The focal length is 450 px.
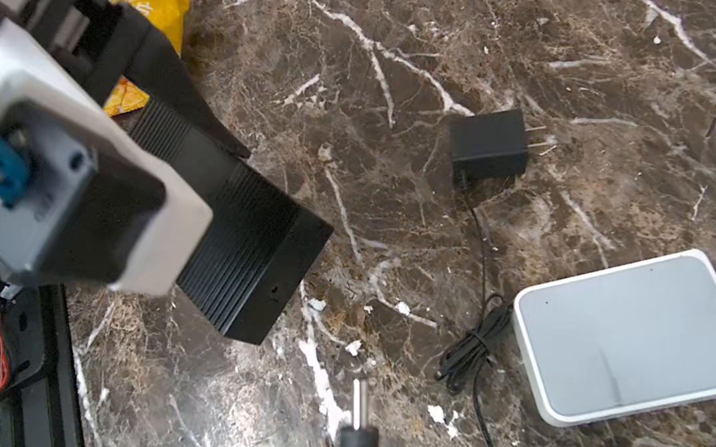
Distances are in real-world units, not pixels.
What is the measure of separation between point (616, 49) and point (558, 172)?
4.37 inches

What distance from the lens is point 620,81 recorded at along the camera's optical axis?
0.33 m

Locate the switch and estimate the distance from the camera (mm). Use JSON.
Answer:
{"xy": [638, 336], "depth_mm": 225}

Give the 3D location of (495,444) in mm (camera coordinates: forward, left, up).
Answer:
(235, -75, -114)

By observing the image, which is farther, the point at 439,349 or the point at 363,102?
the point at 363,102

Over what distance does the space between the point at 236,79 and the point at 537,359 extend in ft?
1.12

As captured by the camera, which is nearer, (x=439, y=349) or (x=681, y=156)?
(x=439, y=349)

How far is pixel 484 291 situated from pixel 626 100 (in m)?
0.17

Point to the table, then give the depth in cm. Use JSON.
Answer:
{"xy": [621, 42], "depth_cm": 34.3}

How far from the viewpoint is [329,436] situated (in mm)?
256

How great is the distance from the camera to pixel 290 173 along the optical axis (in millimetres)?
356

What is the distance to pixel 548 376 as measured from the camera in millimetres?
225

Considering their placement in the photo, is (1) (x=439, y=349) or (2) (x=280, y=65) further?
(2) (x=280, y=65)

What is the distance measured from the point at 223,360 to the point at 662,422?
0.26 metres

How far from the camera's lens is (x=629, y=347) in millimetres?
223

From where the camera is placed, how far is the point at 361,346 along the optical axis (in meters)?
0.28

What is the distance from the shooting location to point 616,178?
29.3 cm

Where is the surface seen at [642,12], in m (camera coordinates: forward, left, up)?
(0.352, -0.217, 0.149)

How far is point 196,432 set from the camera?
10.86 inches
